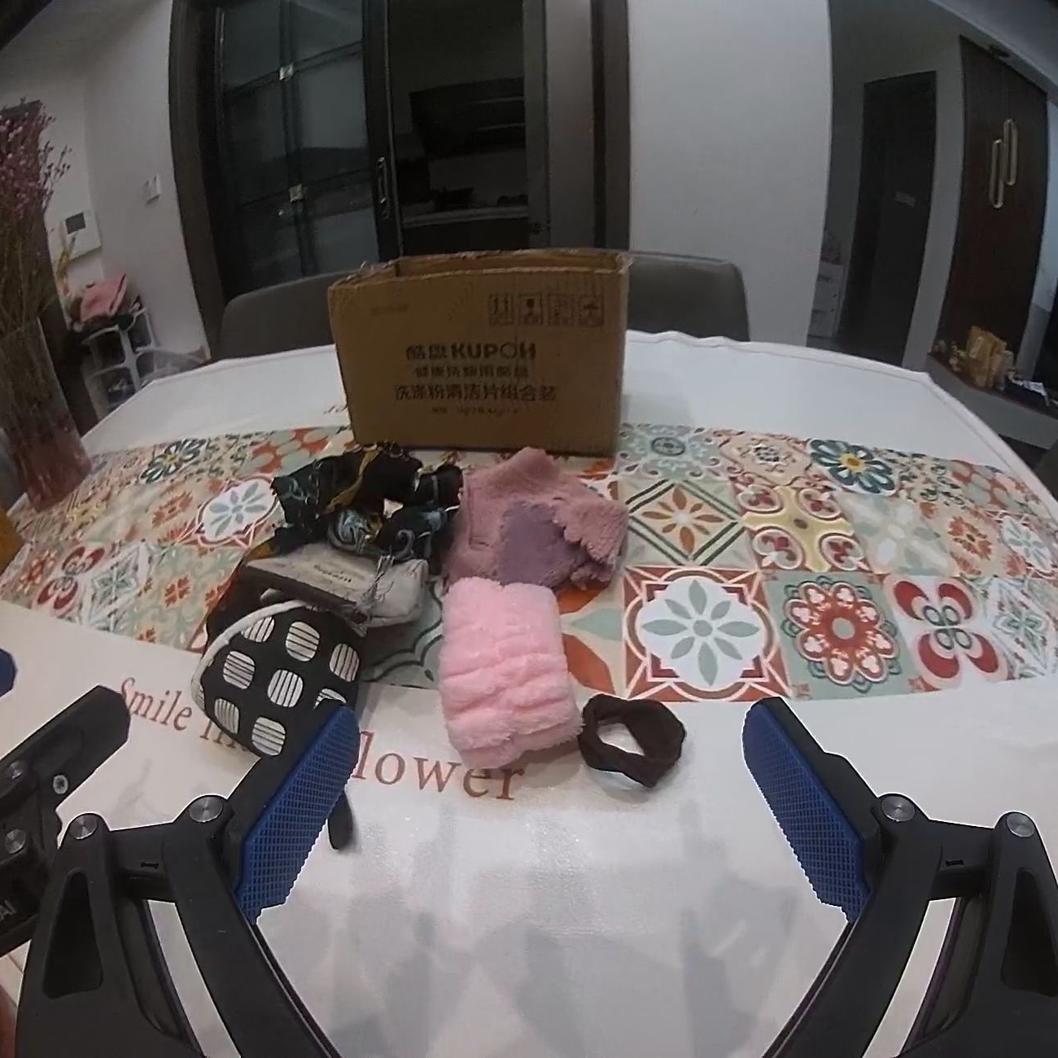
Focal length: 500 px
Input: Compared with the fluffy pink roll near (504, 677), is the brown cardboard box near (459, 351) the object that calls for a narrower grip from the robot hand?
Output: no
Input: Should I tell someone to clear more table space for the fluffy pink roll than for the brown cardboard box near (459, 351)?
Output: no
